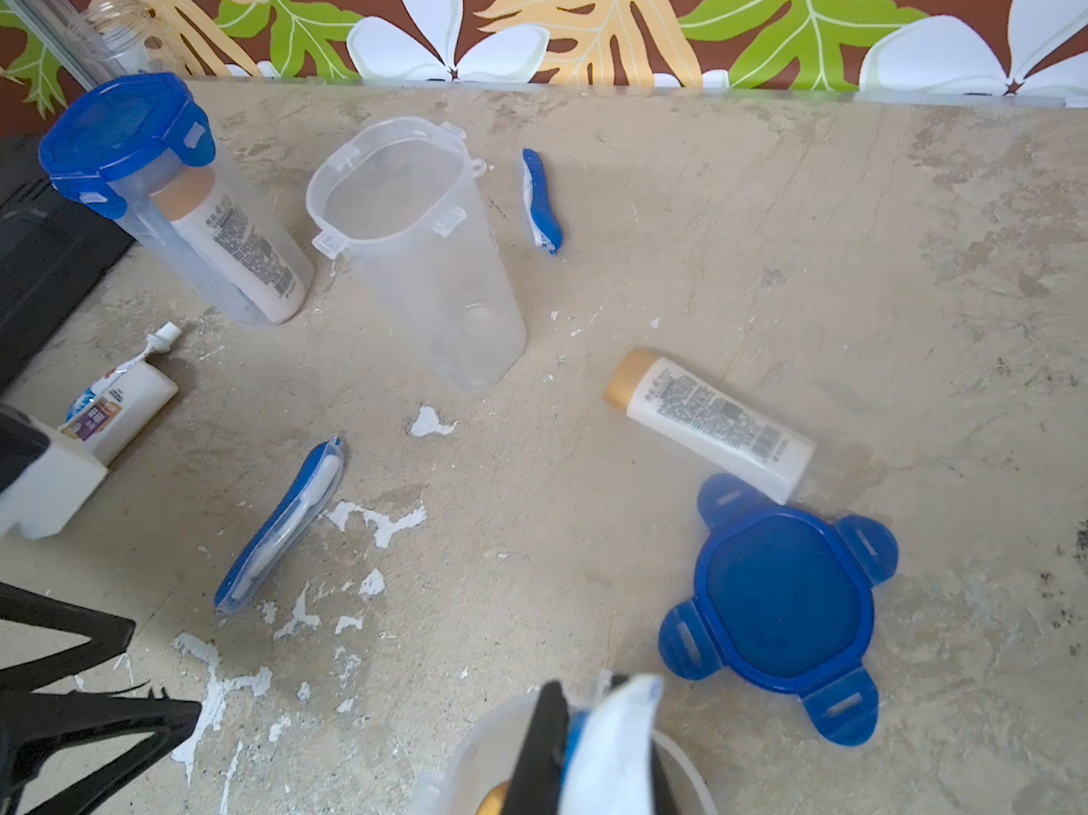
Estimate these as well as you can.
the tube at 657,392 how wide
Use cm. 3 centimetres
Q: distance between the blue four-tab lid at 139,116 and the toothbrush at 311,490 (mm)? 220 millimetres
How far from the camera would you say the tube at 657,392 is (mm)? 318 millimetres
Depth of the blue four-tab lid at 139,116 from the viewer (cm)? 31 centimetres
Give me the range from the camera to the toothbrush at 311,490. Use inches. 13 inches
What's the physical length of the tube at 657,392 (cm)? 12 centimetres
